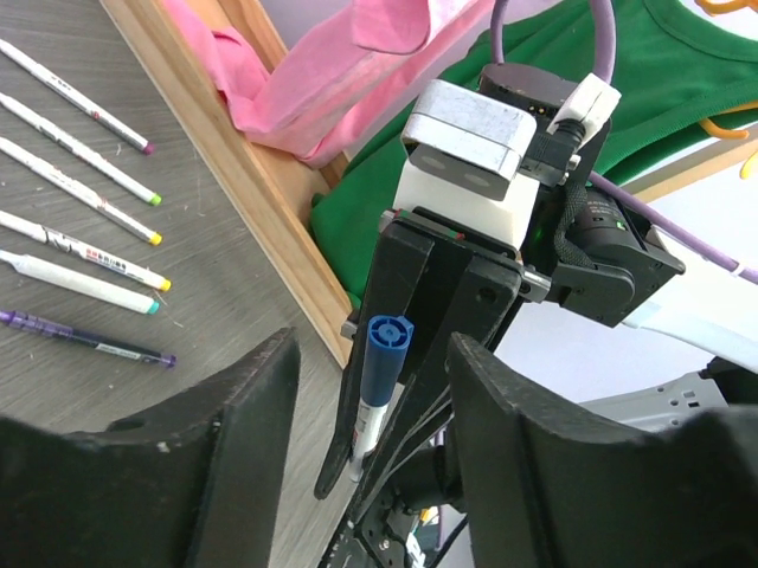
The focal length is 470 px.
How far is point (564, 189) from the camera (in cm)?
23.5
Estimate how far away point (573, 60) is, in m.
0.468
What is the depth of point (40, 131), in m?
0.341
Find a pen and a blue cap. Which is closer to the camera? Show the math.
Pen: pixel (17, 320), depth ≈ 27.3 cm
Blue cap: pixel (387, 342), depth ≈ 13.4 cm
Compare the depths: 13.4 < 27.3
Answer: blue cap
